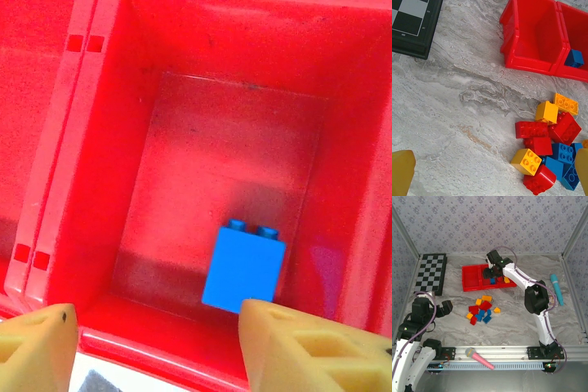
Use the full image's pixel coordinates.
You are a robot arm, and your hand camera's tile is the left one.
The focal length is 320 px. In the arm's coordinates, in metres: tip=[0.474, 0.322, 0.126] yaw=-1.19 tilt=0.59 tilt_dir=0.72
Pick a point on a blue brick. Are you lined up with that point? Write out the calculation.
Blue brick: pixel (245, 269)
Going straight down, the gripper lands at: (194, 274)
Error right in the picture: about 0.028 m
Error up in the picture: about 0.007 m
Picture right, in the arm's axes = (cos(yaw), sin(yaw)) = (cos(-1.19), sin(-1.19)) = (0.372, -0.928)
Picture up, in the arm's axes = (-sin(yaw), cos(yaw)) = (0.928, 0.372)
Move = error right * picture right + error up * picture up = 0.028 * (0.372, -0.928) + 0.007 * (0.928, 0.372) = (0.017, -0.023) m
New position = tip + move = (0.474, 0.322) + (0.017, -0.023) = (0.491, 0.299) m
Distance to move = sqrt(0.017^2 + (-0.023)^2) = 0.029 m
Lined up (within 0.02 m)? 0.029 >= 0.02, so no
